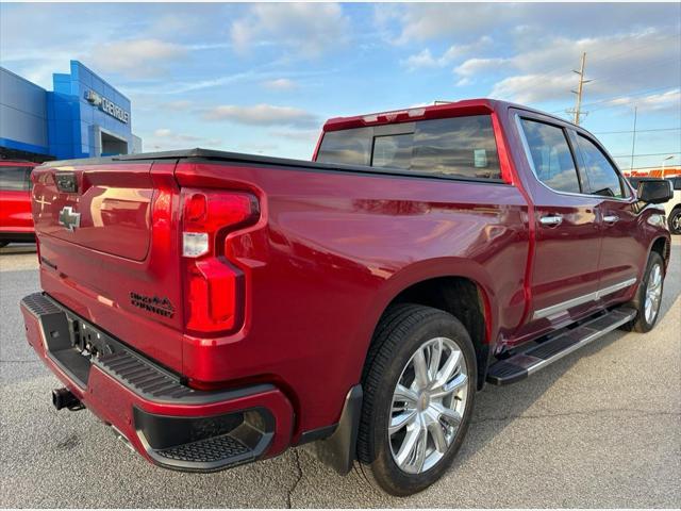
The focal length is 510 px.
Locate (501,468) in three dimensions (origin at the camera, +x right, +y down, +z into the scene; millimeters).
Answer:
(836, 1106, 2629)

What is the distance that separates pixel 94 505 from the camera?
225 centimetres

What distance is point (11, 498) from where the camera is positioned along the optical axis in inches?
89.8

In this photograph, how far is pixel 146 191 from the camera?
5.97 ft

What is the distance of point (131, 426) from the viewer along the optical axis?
175 centimetres

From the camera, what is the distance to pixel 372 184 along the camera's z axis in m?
2.08

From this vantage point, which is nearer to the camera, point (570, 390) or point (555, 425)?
point (555, 425)

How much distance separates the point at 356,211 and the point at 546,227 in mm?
1564

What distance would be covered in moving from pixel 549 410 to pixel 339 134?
2.57 meters

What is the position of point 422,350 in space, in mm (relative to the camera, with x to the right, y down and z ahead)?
(378, 437, 2324)

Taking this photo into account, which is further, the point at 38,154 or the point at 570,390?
the point at 38,154

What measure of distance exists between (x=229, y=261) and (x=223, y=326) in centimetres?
22

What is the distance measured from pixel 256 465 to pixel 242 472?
0.29 feet

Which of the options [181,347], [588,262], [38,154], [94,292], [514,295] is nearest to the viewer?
[181,347]

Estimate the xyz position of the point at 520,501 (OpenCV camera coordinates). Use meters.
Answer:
(0.84, 1.15, 2.37)

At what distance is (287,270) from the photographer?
1.75 m

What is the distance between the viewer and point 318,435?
200cm

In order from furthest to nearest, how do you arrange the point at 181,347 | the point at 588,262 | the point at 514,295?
the point at 588,262 > the point at 514,295 > the point at 181,347

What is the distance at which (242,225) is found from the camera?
168 cm

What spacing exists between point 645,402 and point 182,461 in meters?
3.18

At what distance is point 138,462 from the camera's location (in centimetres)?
259

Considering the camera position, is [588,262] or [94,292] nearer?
[94,292]

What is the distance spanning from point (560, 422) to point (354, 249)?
209cm
